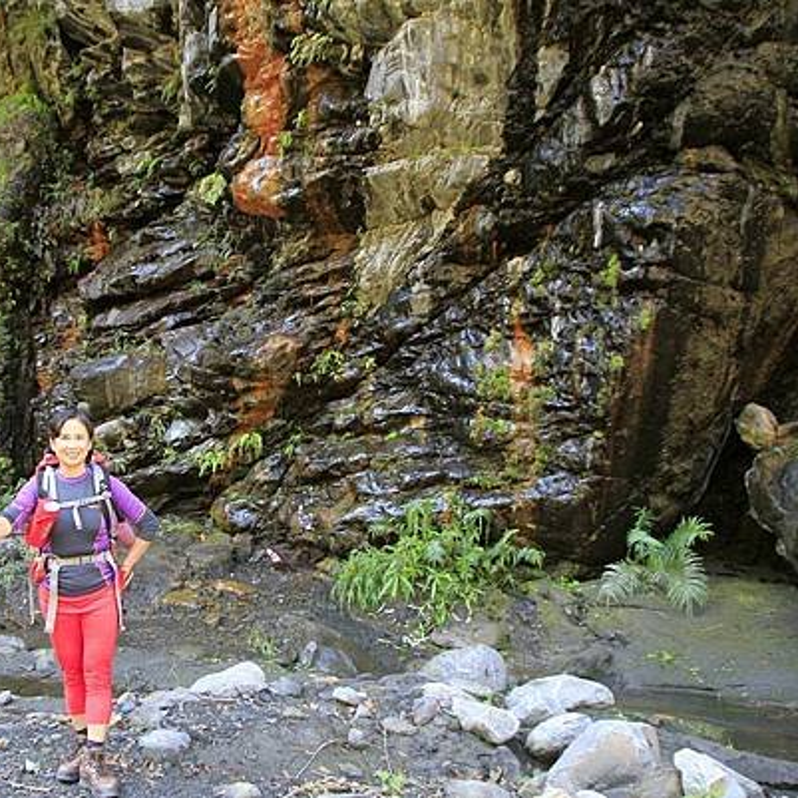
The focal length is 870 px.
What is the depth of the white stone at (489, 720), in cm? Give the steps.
Opposite edges: (450, 709), (518, 733)
True span ≈ 38.1 cm
Apparent span = sqrt((518 - 450)^2 + (733 - 709)^2) = 72 px
Depth = focal length * true span / apparent span = 870 * 38.1 / 72 = 460.4 cm
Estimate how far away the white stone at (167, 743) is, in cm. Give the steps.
Opposite edges: (137, 743), (191, 743)
True span ≈ 26.2 cm
Apparent span = 191 - 137 = 54 px
Depth = focal length * true span / apparent span = 870 * 26.2 / 54 = 422.1 cm
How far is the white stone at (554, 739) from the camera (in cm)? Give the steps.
Opposite edges: (577, 712), (533, 757)
True span ≈ 33.0 cm
Apparent span = sqrt((577 - 533)^2 + (757 - 712)^2) = 63 px
Depth = focal length * true span / apparent span = 870 * 33.0 / 63 = 455.7 cm
